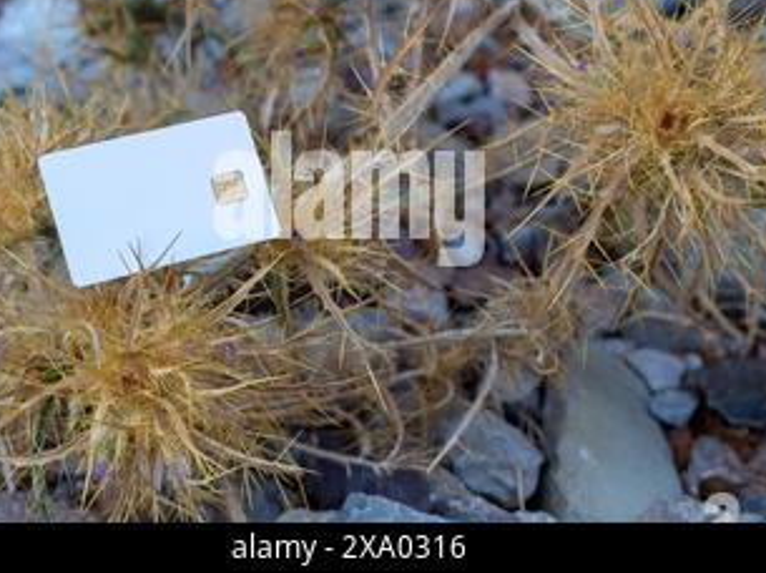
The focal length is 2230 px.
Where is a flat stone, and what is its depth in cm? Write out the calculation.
Position in the image: (604, 446)
Edge pixels: (588, 350), (616, 518)
Apparent span = √((616 - 588)² + (518 - 350)²) = 170 px
Actual span ≈ 7.0 cm
Depth = focal length · actual span / apparent span = 2230 · 7.0 / 170 = 91.8 cm
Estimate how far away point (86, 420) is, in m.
0.77
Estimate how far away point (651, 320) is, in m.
1.00
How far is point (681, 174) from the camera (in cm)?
76.9
